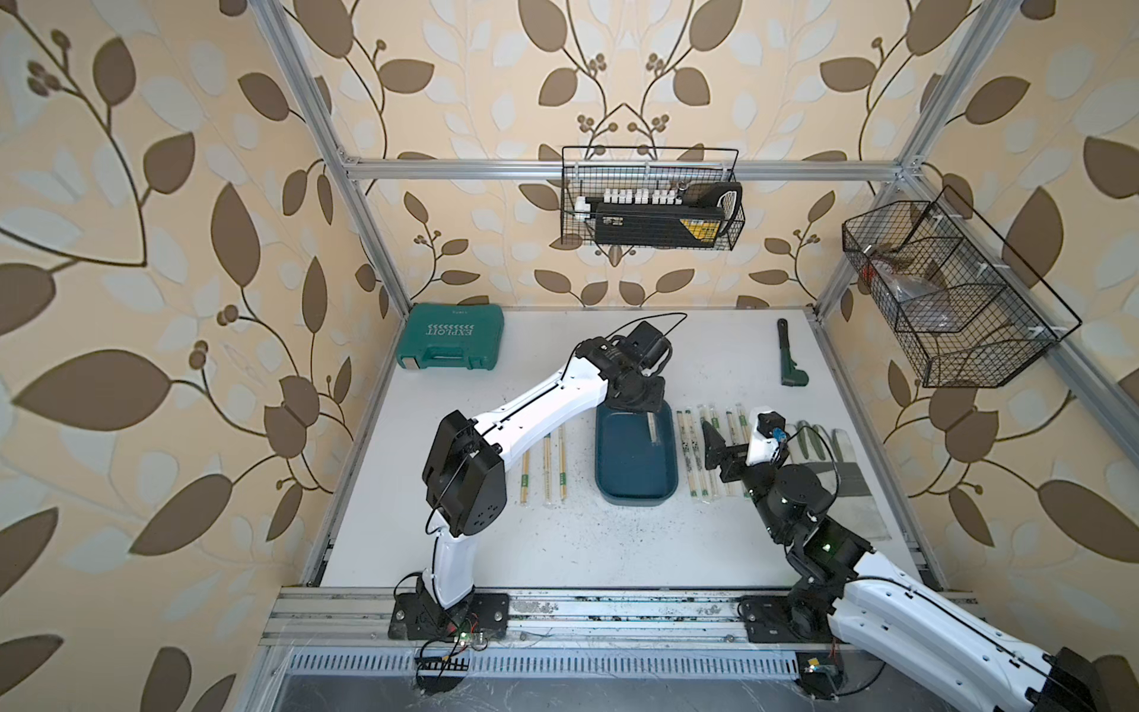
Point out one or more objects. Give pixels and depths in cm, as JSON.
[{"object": "black power supply box", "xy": [617, 225], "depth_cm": 85.0}, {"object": "plastic bag in basket", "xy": [904, 285], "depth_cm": 74.6}, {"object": "green plastic tool case", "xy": [467, 336], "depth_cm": 111.0}]
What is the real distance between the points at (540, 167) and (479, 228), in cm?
23.2
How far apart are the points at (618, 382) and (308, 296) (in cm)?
65.2
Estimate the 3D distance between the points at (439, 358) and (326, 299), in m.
0.282
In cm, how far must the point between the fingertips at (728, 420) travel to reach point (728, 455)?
9.5
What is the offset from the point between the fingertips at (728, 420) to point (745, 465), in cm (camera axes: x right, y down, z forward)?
-0.1, 5.6, -8.6
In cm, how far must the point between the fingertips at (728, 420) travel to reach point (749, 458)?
10.5
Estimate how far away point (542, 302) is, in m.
1.241
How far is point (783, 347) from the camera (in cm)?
112.8
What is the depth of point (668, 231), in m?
0.865
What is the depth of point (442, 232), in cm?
107.7
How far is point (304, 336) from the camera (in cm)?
85.2
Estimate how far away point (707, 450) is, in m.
0.740
